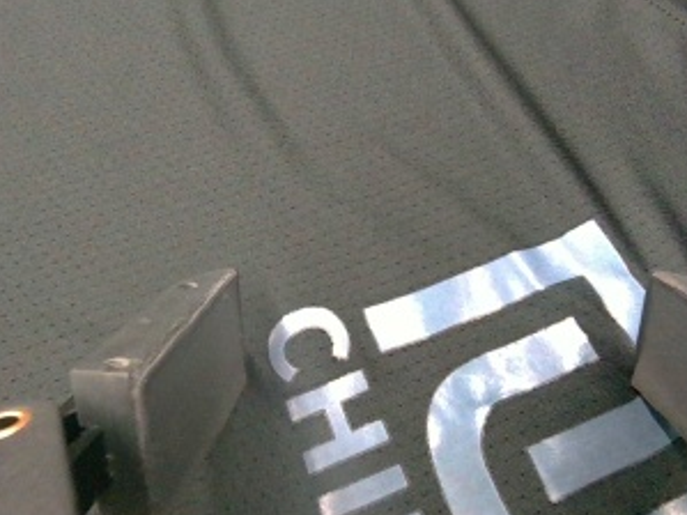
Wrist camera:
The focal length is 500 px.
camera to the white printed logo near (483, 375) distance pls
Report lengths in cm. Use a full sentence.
The white printed logo near (483, 375) sits 9.6 cm from the camera.

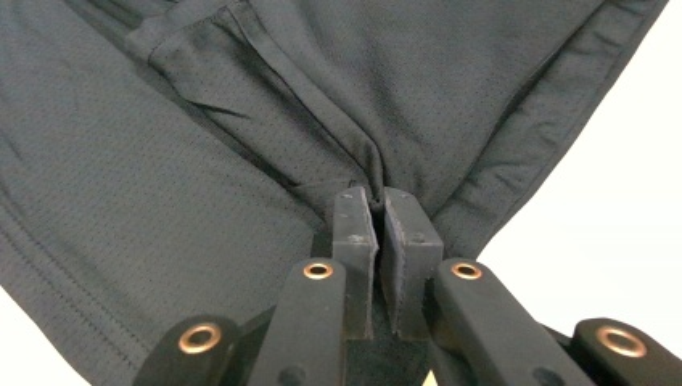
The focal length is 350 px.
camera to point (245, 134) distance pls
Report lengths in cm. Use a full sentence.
Point (245, 134) sits 16.4 cm from the camera.

